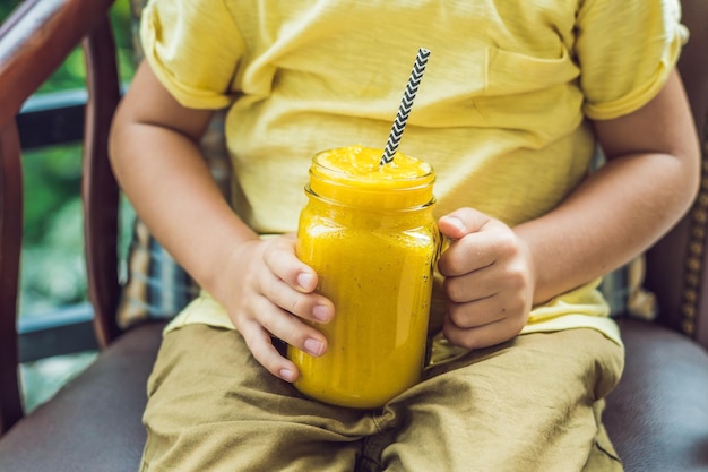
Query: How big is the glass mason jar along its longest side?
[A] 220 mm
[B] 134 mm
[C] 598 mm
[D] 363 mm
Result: B
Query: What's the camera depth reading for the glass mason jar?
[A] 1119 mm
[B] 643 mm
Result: B
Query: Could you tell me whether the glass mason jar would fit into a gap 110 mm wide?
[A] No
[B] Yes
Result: B
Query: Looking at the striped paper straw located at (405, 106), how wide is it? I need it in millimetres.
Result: 5 mm
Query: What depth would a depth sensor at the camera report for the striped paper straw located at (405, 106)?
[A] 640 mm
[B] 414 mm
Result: A
